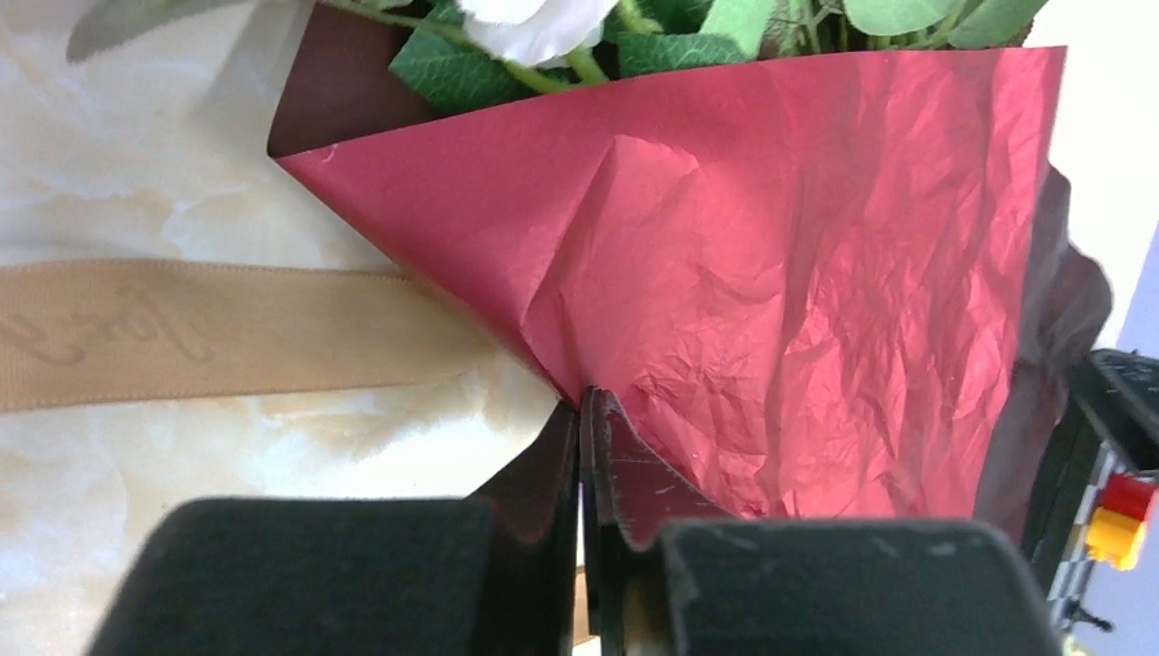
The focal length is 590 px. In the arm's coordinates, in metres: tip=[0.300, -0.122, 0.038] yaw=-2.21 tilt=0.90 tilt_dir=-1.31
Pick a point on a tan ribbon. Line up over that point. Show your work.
Tan ribbon: at (122, 328)
Where the gripper would land: (536, 382)
Offset right in the picture ~ -0.090 m
Offset up in the picture ~ 0.028 m
Picture right, in the arm's axes = (cos(yaw), sin(yaw)) = (cos(-2.21), sin(-2.21)) = (-0.597, -0.803)
Picture up, in the arm's axes = (-sin(yaw), cos(yaw)) = (0.803, -0.597)
Move = offset right * picture right + offset up * picture up = -0.090 * (-0.597, -0.803) + 0.028 * (0.803, -0.597) = (0.076, 0.056) m
Target = tip + move = (0.300, -0.122) + (0.076, 0.056) = (0.376, -0.066) m
Distance to move = sqrt(0.076**2 + 0.056**2) = 0.094 m
Lined up to begin with (within 0.02 m)? 0.094 >= 0.02, so no
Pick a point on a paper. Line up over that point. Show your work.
Paper: at (730, 235)
Where the gripper would land: (536, 382)
Offset right in the picture ~ 0.043 m
Offset up in the picture ~ 0.042 m
Picture right, in the arm's axes = (cos(yaw), sin(yaw)) = (cos(-2.21), sin(-2.21)) = (-0.597, -0.803)
Picture up, in the arm's axes = (-sin(yaw), cos(yaw)) = (0.803, -0.597)
Move = offset right * picture right + offset up * picture up = 0.043 * (-0.597, -0.803) + 0.042 * (0.803, -0.597) = (0.008, -0.060) m
Target = tip + move = (0.300, -0.122) + (0.008, -0.060) = (0.308, -0.182) m
Distance to move = sqrt(0.008**2 + (-0.060)**2) = 0.061 m
Lined up to begin with (within 0.02 m)? 0.061 >= 0.02, so no
